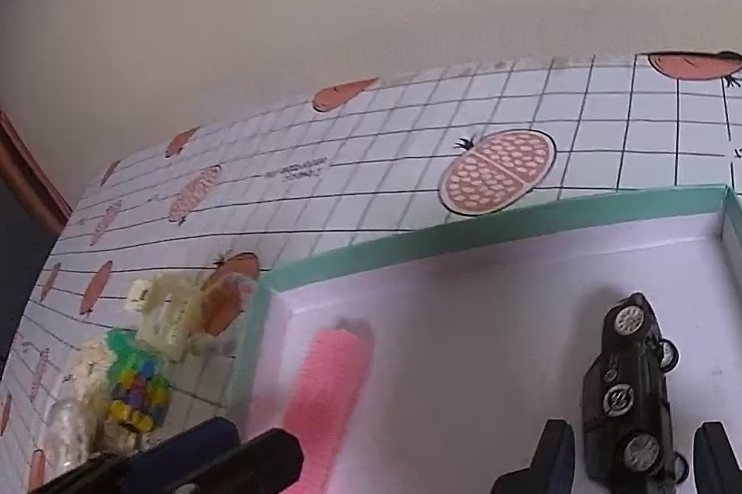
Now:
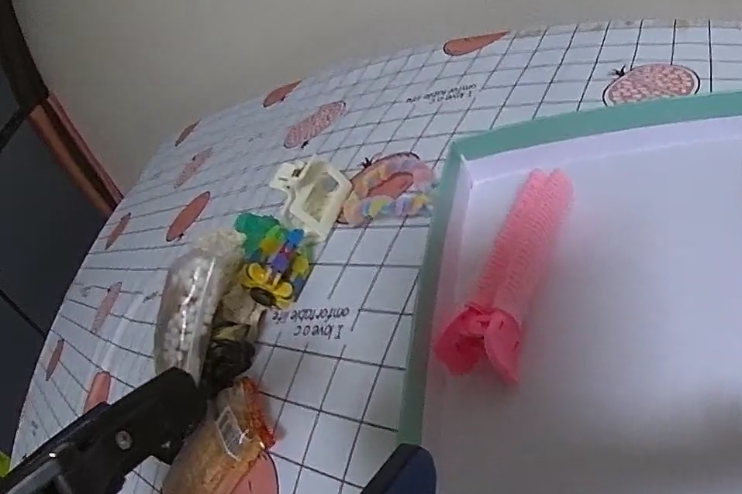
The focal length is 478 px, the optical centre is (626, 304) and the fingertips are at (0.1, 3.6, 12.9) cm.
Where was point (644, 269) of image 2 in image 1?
[429, 467]
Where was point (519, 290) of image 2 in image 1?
[302, 492]
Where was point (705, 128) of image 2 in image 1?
[539, 247]
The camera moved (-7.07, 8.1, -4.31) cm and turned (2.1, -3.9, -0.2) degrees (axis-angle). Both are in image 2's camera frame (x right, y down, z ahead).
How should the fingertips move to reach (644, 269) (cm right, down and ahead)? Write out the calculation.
In image 1: (429, 467)
Lens distortion: large, but it has little effect on this depth
Corrected for the turn = (429, 467) rotated by (-2.1, 3.9, 0.2) degrees = (463, 482)
Parallax in y = 482 - 269 = 213 px
Pixels from centre = 482 - 304 = 178 px
Depth = (focal length * move down - pixels from centre * move ahead) / parallax = (478 * 8.1 - 178 * (-4.31)) / 213 = (3871.8 - (-767.18)) / 213 = 4638.98 / 213 = 21.8 cm
Right of the camera = (x - centre x) * depth / focal length = (644 - 626) * 21.8 / 478 = 0.8 cm
Down from the camera = (y - centre y) * depth / focal length = (269 - 304) * 21.8 / 478 = -1.6 cm
Offset = (right, down, depth) - fingertips = (0.8, -1.6, 21.8) - (0.1, 3.6, 12.9) = (0.7, -5.2, 8.9) cm
Between the fingers? no
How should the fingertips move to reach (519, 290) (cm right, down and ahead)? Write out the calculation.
In image 1: (302, 492)
Lens distortion: too large to triangulate
Depth by eye: about 19.4 cm
Right of the camera = (x - centre x) * depth / focal length = (519 - 626) * 19.4 / 478 = -4.3 cm
Down from the camera = (y - centre y) * depth / focal length = (290 - 304) * 19.4 / 478 = -0.6 cm
Offset = (right, down, depth) - fingertips = (-4.3, -0.6, 19.4) - (0.1, 3.6, 12.9) = (-4.4, -4.2, 6.5) cm
Between the fingers? no
